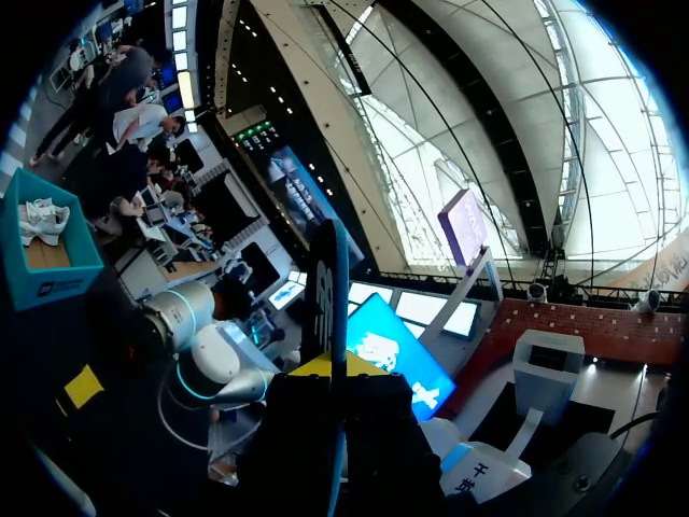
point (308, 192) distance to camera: 6.04 metres
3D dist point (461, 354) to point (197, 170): 7.18 metres
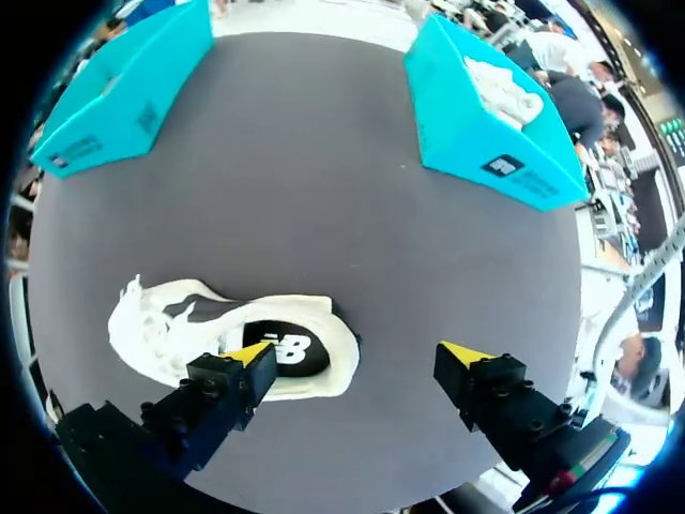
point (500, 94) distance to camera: 0.28 metres
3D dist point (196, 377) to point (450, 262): 0.31 metres
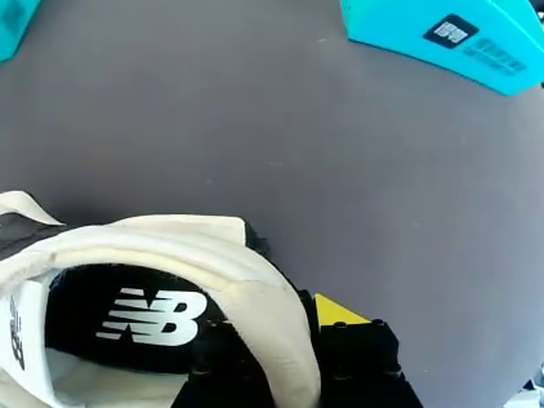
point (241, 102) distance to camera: 0.23 metres
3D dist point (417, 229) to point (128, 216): 0.28 metres
